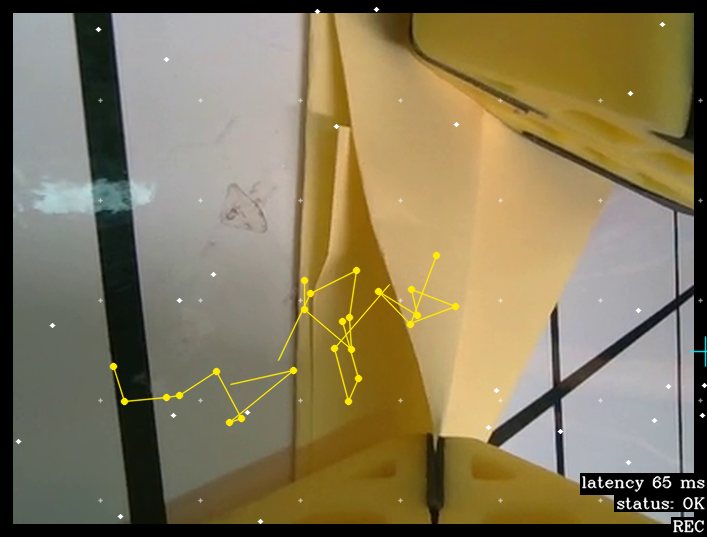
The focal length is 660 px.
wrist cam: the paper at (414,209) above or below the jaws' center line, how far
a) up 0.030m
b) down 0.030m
a)
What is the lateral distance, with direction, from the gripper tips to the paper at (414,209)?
Left 0.003m.
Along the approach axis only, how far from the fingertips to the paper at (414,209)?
0.023m.
